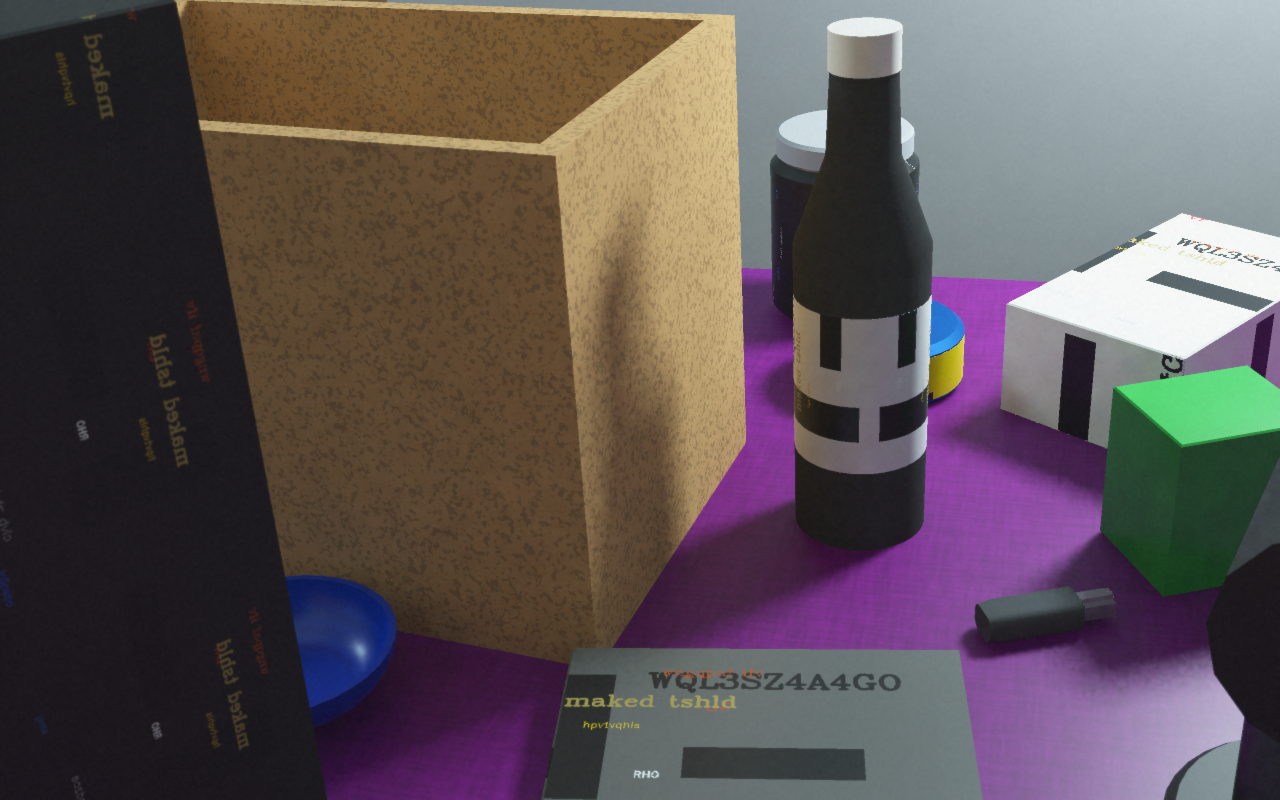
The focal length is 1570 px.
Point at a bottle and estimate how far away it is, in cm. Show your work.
Location: (862, 309)
Endpoints: (862, 18), (862, 549)
Size in the image = 549 − 18 = 531 px
Physical size ≈ 23.5 cm
Distance from the camera = focal length × physical size / size in the image = 1570 × 23.5 / 531 = 69.5 cm
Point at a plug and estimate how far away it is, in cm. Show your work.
Location: (1041, 613)
Endpoints: (976, 624), (1114, 601)
Size in the image = √((1114 − 976)² + (624 − 601)²) = 140 px
Physical size ≈ 5.9 cm
Distance from the camera = focal length × physical size / size in the image = 1570 × 5.9 / 140 = 66.2 cm
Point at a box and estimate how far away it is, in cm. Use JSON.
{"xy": [1142, 322], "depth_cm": 76.5}
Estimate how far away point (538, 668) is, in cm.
64.6
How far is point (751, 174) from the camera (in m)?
1.277
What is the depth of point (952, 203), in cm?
124.7
